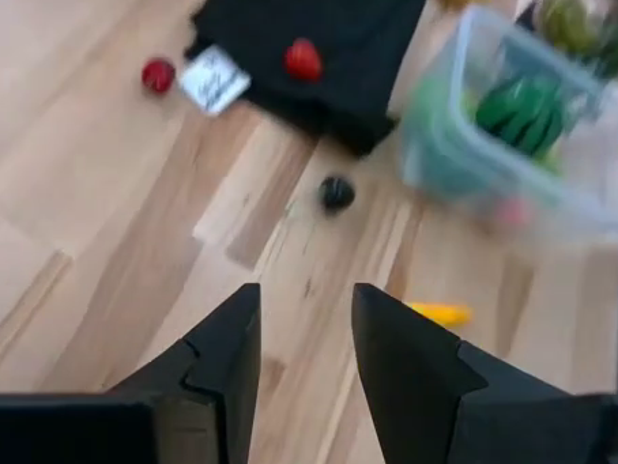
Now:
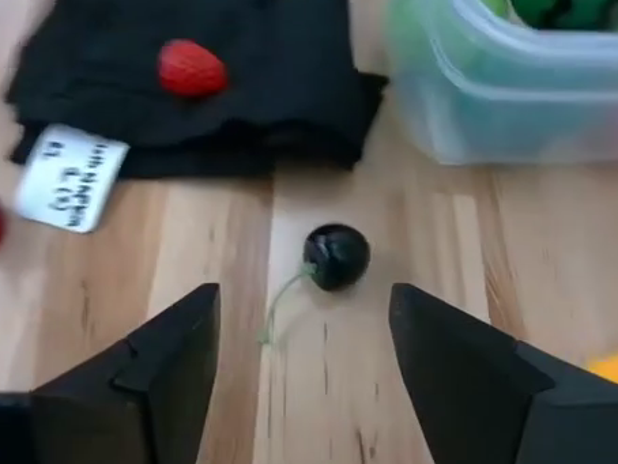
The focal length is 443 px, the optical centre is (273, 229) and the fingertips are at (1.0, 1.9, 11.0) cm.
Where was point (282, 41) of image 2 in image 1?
[357, 72]
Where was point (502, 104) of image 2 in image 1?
[449, 164]
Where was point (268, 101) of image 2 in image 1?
[341, 99]
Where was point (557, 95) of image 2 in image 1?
[475, 169]
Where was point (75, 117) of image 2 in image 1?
[230, 50]
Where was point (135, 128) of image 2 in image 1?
[261, 74]
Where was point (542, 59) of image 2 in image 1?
[478, 150]
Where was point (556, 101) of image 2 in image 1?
[473, 171]
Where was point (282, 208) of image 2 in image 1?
[317, 157]
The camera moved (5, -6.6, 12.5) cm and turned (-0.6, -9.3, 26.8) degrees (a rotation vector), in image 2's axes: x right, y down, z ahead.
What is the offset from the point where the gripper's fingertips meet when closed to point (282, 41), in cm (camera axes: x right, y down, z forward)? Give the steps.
Same point in image 1: (357, 72)
Lens distortion: small
With the camera's turn undone = (357, 72) rotated by (0.6, 9.3, -26.8) degrees = (347, 23)
Disparity in x = 347 - 282 = 65 px
Pixels from centre = 347 - 273 = 74 px
Depth = (focal length * move right - pixels from centre * move ahead) / disparity = (443 * 5 - 74 * 12.5) / 65 = (2215 - 925) / 65 = 1290 / 65 = 19.8 cm
Right of the camera = (x - centre x) * depth / focal length = (282 - 273) * 19.8 / 443 = 0.4 cm
Down from the camera = (y - centre y) * depth / focal length = (41 - 229) * 19.8 / 443 = -8.4 cm
Offset = (right, down, depth) - fingertips = (0.4, -8.4, 19.8) - (1.0, 1.9, 11.0) = (-0.6, -10.3, 8.8) cm
Between the fingers? no
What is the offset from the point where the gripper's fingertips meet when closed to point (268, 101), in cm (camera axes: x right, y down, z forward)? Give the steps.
Same point in image 1: (341, 99)
Lens distortion: small
With the camera's turn undone = (341, 99) rotated by (0.6, 9.3, -26.8) degrees = (344, 56)
Disparity in x = 344 - 268 = 76 px
Pixels from centre = 344 - 273 = 71 px
Depth = (focal length * move right - pixels from centre * move ahead) / disparity = (443 * 5 - 71 * 12.5) / 76 = (2215 - 887.5) / 76 = 1327.5 / 76 = 17.5 cm
Right of the camera = (x - centre x) * depth / focal length = (268 - 273) * 17.5 / 443 = -0.2 cm
Down from the camera = (y - centre y) * depth / focal length = (101 - 229) * 17.5 / 443 = -5.1 cm
Offset = (right, down, depth) - fingertips = (-0.2, -5.1, 17.5) - (1.0, 1.9, 11.0) = (-1.2, -7.0, 6.5) cm
Between the fingers? no
